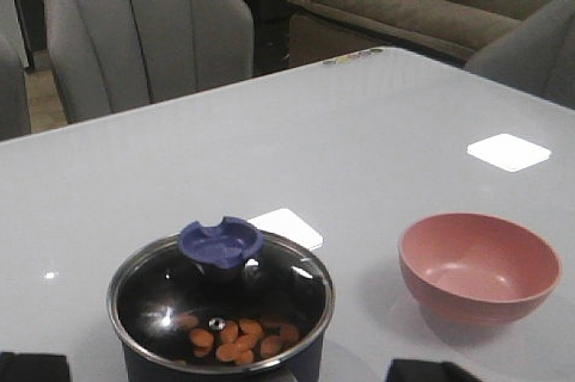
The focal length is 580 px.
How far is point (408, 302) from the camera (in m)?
0.56
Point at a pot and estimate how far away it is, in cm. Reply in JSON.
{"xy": [220, 309], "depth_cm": 42.8}
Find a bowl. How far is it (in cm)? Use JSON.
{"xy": [473, 267], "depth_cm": 56.6}
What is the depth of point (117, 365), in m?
0.50
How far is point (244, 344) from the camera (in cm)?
40.4
